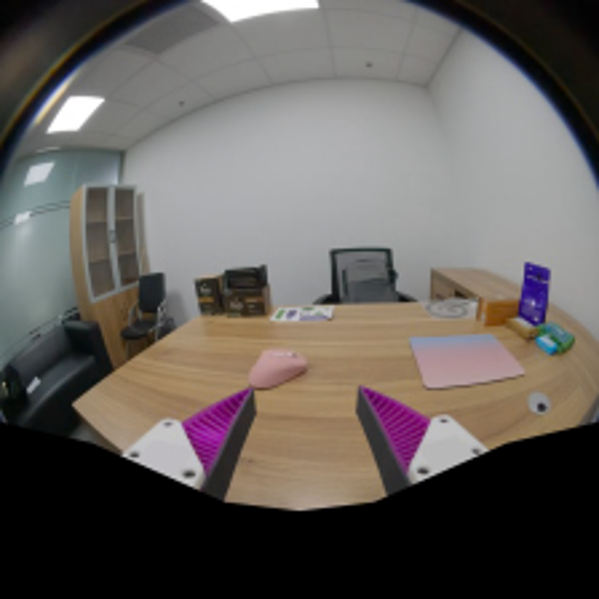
**Question:** The spot at [407, 159] is how far from the camera?
(A) 1.6m
(B) 1.0m
**Answer:** (A)

**Question:** What's the distance to the spot at [431, 410] from the camera position?
(A) 2.6m
(B) 0.3m
(C) 1.2m
(D) 0.6m
**Answer:** (B)

**Question:** What depth would a depth sensor at the camera report for the spot at [121, 343]?
(A) 7.8m
(B) 1.8m
(C) 16.3m
(D) 3.8m
**Answer:** (B)

**Question:** Depth-wise, which is further back, the spot at [282, 191] or the spot at [493, 255]?
(A) the spot at [282, 191]
(B) the spot at [493, 255]
**Answer:** (A)

**Question:** How far is it from the spot at [482, 209] over to the spot at [121, 343]?
(A) 11.6m
(B) 3.4m
(C) 6.3m
**Answer:** (B)

